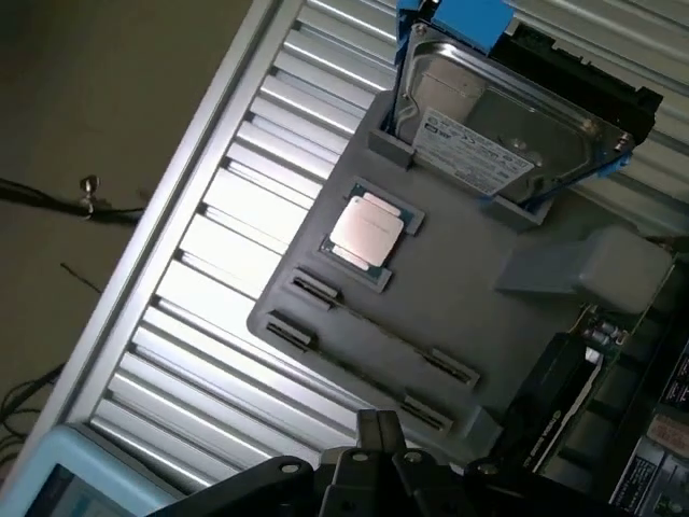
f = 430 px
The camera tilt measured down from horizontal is 86 deg.
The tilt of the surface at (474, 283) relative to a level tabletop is 1 deg.
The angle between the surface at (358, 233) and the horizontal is 1 deg.
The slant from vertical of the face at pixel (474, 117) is 1 deg.
